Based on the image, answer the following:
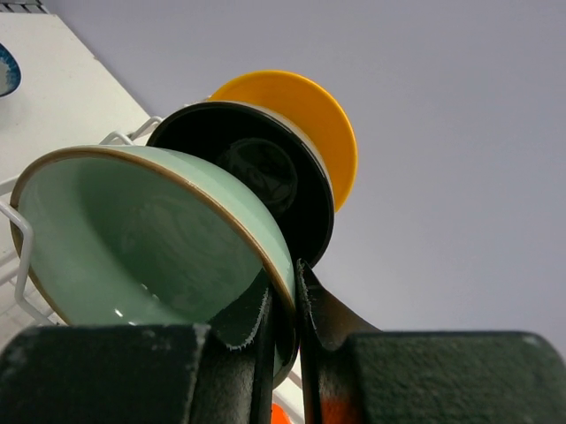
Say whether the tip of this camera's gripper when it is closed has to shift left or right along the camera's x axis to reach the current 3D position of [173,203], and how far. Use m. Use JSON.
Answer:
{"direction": "left", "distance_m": 0.053}

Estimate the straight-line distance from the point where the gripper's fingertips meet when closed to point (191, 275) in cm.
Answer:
5.9

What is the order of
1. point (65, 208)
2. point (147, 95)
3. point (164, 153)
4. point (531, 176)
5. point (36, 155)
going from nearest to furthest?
1. point (164, 153)
2. point (65, 208)
3. point (36, 155)
4. point (531, 176)
5. point (147, 95)

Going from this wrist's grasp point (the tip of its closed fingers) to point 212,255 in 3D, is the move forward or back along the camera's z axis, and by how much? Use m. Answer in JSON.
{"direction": "forward", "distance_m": 0.025}

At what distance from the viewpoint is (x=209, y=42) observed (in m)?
0.547

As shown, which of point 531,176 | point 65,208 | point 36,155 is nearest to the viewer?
point 65,208

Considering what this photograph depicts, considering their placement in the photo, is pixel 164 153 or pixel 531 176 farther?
pixel 531 176

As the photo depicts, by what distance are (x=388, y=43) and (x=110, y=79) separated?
46.0cm

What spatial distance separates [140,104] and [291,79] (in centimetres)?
48.4

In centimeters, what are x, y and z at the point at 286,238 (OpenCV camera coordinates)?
(-0.2, 1.3, 20.4)

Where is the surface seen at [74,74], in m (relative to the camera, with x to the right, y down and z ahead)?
(-0.338, -0.224, 0.539)

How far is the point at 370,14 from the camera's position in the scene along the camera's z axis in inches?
18.81

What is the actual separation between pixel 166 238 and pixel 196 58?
484 mm

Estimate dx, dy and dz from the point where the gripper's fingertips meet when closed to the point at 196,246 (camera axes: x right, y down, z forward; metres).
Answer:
(-0.045, -0.003, 0.025)

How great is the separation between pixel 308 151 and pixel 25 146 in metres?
0.424

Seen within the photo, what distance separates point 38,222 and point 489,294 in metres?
0.697

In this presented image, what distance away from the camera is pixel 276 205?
0.211 m

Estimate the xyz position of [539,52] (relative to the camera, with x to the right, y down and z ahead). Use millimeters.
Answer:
(325, -215, 448)

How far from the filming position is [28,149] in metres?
0.423

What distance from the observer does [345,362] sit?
0.113ft

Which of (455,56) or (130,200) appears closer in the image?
(130,200)

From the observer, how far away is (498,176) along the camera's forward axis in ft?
1.756

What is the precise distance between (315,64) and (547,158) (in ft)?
1.214

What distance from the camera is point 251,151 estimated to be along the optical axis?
0.204 m

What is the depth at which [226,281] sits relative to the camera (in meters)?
0.175

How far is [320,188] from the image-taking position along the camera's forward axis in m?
0.177

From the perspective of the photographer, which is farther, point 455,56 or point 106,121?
point 106,121
